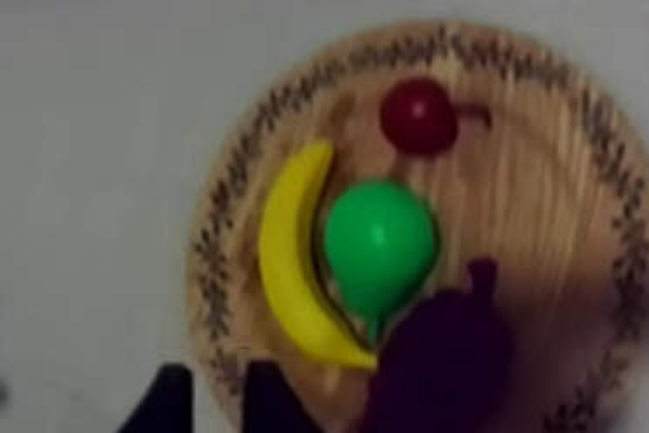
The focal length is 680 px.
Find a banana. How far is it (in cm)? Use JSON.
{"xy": [311, 320], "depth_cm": 39.8}
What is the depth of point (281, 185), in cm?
43.2
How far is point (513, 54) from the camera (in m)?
0.399
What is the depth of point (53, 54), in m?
0.640
